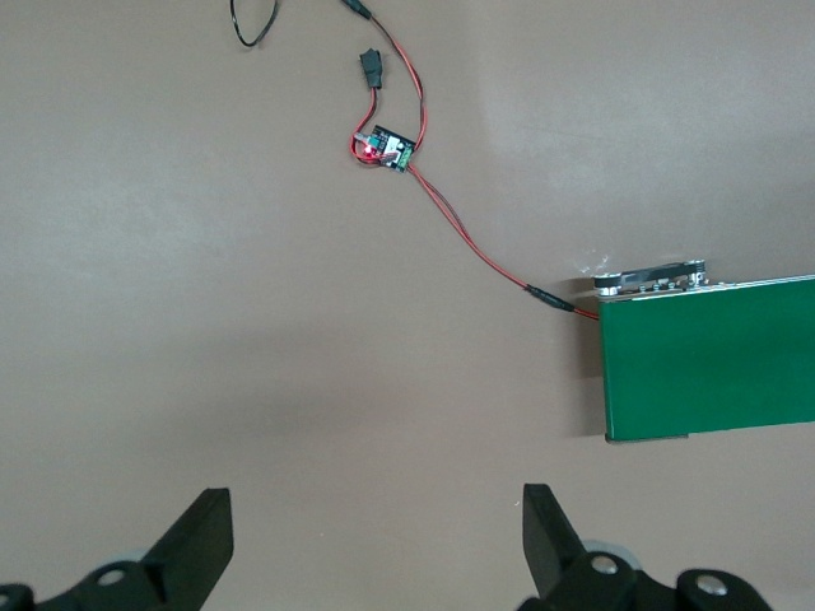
**Question:** From this photo, how wide is the small circuit board at column 386, row 145 in cm? Roughly is fine. Write numbers in words.
**Answer:** Five centimetres

**Question:** What's the range from the camera to the small circuit board at column 386, row 145 in cm? Roughly is fine. Write numbers in words.
**Answer:** Fifty-four centimetres

